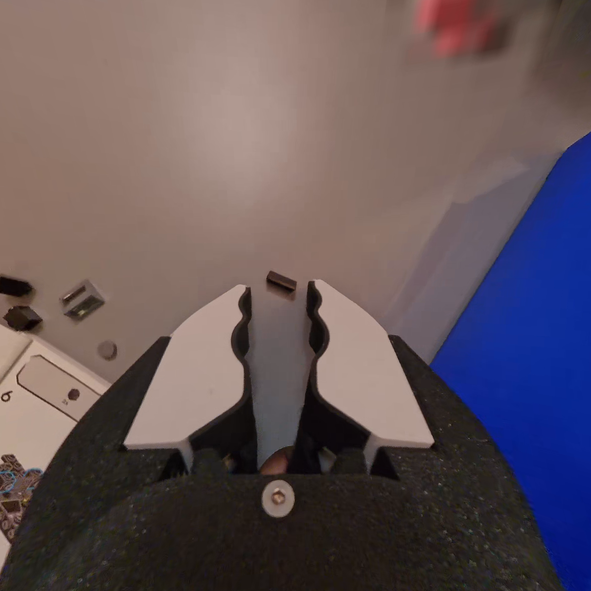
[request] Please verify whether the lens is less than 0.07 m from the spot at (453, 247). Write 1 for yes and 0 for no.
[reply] 0
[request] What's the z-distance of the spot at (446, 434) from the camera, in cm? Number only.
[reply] 6.4
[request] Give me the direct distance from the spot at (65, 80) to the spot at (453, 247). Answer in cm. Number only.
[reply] 22.7
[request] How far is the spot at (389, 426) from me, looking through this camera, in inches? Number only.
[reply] 2.6
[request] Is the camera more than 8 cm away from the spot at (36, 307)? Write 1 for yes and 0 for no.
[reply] 1
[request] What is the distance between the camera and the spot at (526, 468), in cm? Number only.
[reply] 7.5
